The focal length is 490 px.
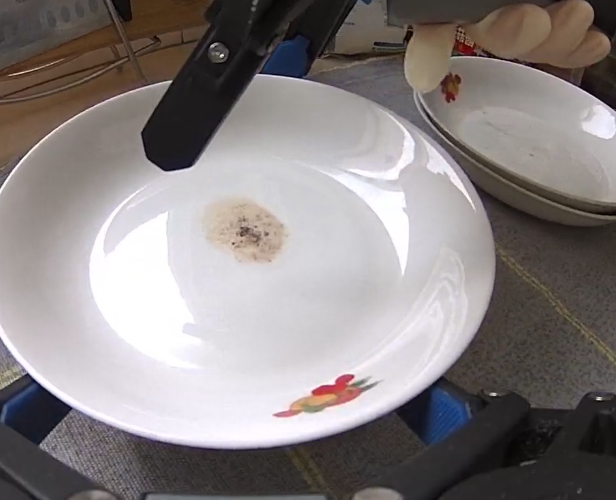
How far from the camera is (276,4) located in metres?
0.108

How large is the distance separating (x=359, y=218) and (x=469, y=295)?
0.235 ft

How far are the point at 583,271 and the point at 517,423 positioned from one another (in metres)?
0.188

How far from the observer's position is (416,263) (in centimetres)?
17.0

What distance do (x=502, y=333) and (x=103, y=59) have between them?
347mm

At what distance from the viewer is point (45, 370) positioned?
0.104 metres

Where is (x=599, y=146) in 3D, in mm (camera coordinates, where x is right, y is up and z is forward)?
(216, 73, 303)

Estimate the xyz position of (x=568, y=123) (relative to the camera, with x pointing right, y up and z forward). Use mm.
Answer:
(202, 94, 324)

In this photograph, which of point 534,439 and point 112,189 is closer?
point 534,439

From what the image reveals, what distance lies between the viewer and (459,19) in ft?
0.532

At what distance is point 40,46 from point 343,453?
28.5cm

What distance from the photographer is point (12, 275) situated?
0.129 meters

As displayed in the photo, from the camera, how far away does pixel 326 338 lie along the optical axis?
0.160 metres

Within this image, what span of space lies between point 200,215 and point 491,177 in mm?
153

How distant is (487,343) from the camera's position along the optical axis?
19.8 cm

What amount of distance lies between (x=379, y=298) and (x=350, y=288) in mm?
12

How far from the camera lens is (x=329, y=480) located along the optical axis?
0.494 feet

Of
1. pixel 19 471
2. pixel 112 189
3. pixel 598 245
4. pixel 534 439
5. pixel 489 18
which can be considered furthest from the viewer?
pixel 598 245

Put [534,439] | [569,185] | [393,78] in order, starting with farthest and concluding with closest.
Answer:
1. [393,78]
2. [569,185]
3. [534,439]

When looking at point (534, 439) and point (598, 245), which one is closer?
point (534, 439)

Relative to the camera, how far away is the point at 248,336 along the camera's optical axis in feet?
0.516

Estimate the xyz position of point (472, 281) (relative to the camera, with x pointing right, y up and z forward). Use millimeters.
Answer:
(50, -9, 140)

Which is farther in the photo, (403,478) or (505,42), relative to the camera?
(505,42)
